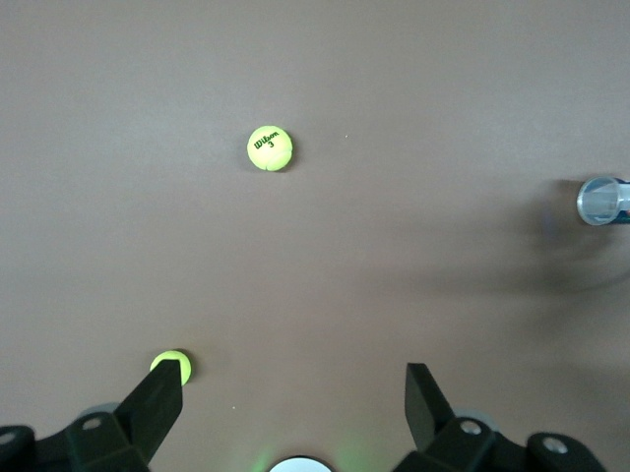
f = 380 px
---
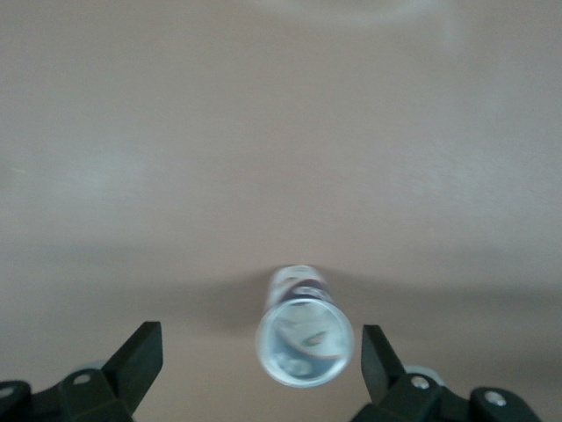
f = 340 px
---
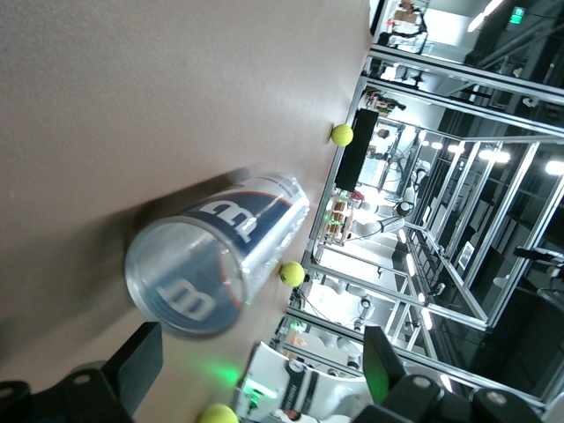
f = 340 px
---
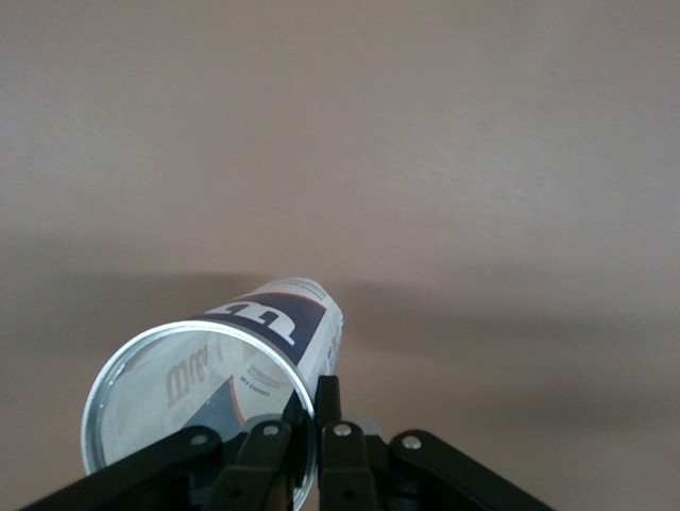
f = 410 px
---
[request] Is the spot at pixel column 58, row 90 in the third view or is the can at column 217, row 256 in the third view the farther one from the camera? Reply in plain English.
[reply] Looks like the can at column 217, row 256 in the third view.
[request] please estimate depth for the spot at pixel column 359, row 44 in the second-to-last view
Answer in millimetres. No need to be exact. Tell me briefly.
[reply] 1020mm or so.
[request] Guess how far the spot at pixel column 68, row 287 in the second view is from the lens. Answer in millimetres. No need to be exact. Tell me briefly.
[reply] I'd say 499mm.
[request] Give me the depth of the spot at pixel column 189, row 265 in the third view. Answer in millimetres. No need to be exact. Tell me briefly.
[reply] Depth: 234mm.
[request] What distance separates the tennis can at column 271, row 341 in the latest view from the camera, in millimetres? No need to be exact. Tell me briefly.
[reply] I'd estimate 150mm.
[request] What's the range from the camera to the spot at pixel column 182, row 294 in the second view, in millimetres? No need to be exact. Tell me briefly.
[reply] Close to 498mm.
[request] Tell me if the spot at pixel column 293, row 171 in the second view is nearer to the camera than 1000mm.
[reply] Yes
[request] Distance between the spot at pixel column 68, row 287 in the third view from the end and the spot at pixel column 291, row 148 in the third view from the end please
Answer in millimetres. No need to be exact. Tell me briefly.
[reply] approx 389mm
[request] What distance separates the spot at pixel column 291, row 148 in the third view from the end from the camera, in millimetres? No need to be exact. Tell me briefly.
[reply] I'd estimate 494mm.
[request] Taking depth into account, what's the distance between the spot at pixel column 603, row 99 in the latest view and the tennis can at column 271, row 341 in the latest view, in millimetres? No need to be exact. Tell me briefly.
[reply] Somewhere around 490mm.
